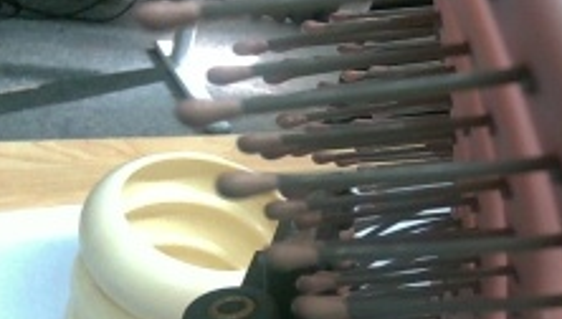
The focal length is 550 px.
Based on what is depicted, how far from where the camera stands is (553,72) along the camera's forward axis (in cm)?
4.5

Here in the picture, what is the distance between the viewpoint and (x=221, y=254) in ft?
0.999

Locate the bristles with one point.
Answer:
(388, 239)

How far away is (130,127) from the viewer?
5.124 ft

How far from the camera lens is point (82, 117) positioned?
1533 millimetres

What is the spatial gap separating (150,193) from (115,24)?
6.160 ft

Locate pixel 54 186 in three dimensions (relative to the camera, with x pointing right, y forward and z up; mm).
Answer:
(-155, 411, -20)

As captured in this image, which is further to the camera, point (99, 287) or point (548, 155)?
point (99, 287)

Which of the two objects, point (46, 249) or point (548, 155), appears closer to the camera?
point (548, 155)

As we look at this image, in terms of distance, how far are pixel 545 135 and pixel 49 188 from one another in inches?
15.87

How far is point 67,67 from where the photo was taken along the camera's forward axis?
1.715m

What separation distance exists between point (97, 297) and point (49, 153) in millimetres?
227

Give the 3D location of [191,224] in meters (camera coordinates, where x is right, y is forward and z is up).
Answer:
(-0.046, 0.298, -0.034)

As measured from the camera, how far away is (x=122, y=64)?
5.985 ft

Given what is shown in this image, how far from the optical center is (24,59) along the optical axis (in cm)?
167.5

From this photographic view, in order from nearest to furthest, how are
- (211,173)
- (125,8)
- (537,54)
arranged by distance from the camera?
(537,54), (211,173), (125,8)

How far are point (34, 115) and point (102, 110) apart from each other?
0.170m

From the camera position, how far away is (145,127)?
1.583m
